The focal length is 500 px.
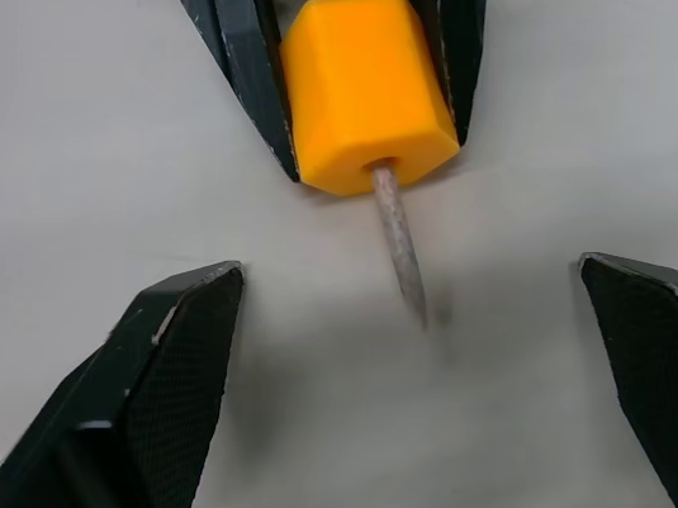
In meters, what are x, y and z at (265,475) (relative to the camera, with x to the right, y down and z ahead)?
(-0.014, 0.041, 0.094)

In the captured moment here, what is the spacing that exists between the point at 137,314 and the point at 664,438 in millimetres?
81

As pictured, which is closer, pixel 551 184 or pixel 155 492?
pixel 155 492

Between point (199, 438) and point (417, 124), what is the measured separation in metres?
0.062

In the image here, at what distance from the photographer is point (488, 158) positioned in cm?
10.5

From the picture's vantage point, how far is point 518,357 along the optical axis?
98mm

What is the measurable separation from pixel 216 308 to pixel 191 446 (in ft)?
0.071

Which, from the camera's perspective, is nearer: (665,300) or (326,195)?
(665,300)

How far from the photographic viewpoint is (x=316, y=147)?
88 mm

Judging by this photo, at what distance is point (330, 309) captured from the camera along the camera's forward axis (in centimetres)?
10.1

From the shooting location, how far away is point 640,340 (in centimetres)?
7.9

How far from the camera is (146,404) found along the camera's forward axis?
6.3 centimetres

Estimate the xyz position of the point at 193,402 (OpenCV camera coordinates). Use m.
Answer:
(-0.022, 0.022, 0.076)

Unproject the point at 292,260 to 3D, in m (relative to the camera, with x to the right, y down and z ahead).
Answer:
(-0.010, 0.001, 0.104)

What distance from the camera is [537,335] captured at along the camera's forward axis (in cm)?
9.9

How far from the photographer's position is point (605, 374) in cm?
9.7

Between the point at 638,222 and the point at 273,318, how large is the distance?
8.0 centimetres

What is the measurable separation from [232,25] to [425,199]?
5.0 cm

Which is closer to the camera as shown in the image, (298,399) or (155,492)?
(155,492)

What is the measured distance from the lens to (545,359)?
0.322ft

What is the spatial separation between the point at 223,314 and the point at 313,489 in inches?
1.45
